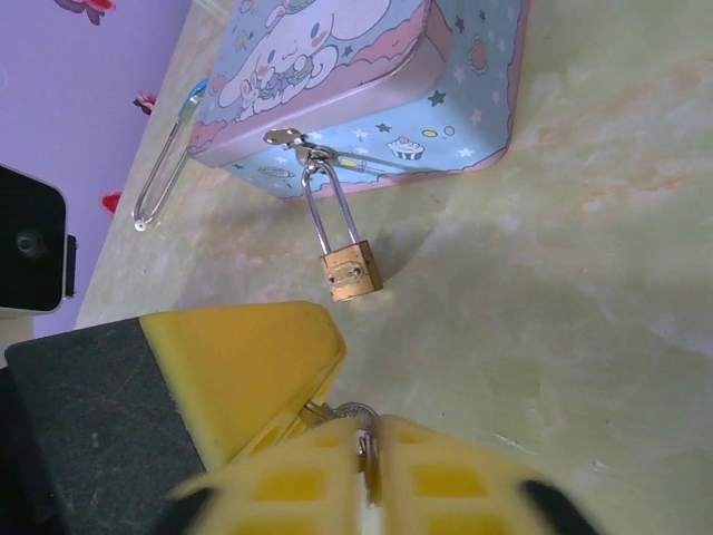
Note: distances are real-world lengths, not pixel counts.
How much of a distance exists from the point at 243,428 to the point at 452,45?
149 mm

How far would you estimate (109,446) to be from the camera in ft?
0.266

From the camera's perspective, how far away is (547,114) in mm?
189

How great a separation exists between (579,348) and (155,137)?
1.936ft

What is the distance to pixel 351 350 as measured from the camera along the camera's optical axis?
0.224m

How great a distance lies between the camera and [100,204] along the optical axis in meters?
0.653

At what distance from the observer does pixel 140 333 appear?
8.6cm

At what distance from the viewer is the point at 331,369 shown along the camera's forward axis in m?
0.100

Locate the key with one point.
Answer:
[354,415]

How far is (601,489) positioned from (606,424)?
0.020 m

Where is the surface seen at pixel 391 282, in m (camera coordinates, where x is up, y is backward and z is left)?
(-0.007, -0.219, -0.016)

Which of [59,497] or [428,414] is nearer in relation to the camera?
[59,497]

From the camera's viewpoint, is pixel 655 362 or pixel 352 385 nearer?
pixel 655 362

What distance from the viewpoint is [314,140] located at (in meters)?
0.210

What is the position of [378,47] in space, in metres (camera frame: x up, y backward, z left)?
(0.082, -0.160, -0.007)

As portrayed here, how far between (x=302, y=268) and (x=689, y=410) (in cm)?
20.2

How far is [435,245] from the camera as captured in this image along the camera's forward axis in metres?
0.208

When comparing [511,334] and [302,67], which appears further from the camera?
[302,67]
